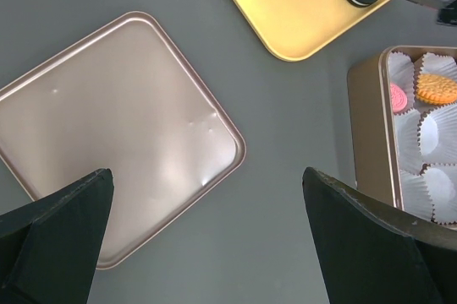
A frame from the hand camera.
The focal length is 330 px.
How far back from the lens is the yellow tray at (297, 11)?
1. 29.6 in
2. 14.4 in
3. 3.4 in
4. 7.0 in
2
How far are the tips of the gripper jaws from the pink cookie?
1. 11.5 in
2. 5.9 in
1
For alignment with the yellow tray, what lateral step should the arm take?
1. 3.9 in to the left
2. 3.9 in to the right
2
